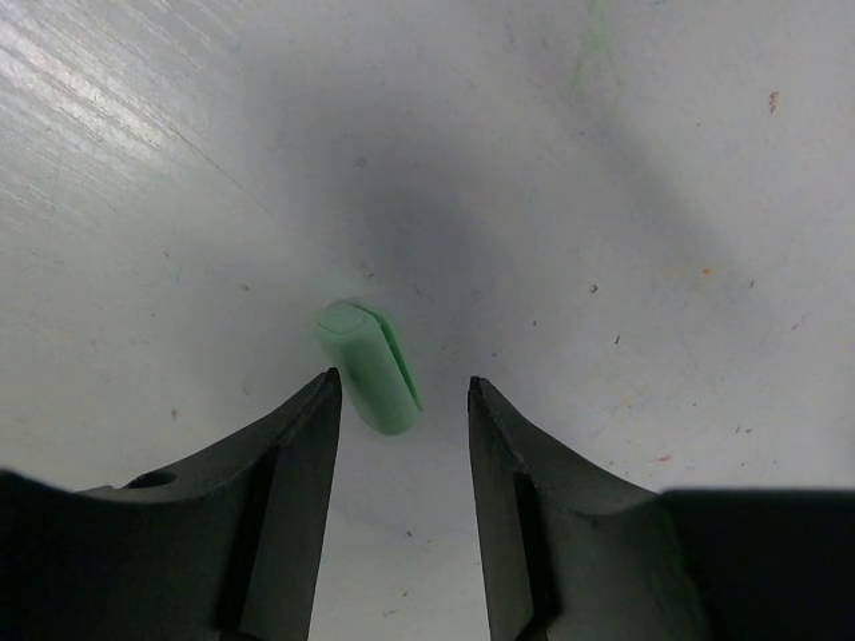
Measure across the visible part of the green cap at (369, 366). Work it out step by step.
Actual span ~ 1.9 cm
Opposite edges: (348, 378), (399, 350)
Apparent span = sqrt((399 - 348)**2 + (378 - 350)**2) = 58 px
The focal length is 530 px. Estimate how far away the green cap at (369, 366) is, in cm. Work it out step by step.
Distance from the camera = focal length * actual span / apparent span = 530 * 1.9 / 58 = 17.4 cm
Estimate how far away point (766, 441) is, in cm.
24.2
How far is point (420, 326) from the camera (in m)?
0.17
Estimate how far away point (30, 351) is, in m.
0.14
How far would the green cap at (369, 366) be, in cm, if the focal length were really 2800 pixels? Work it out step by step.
Distance from the camera = focal length * actual span / apparent span = 2800 * 1.9 / 58 = 91.7 cm
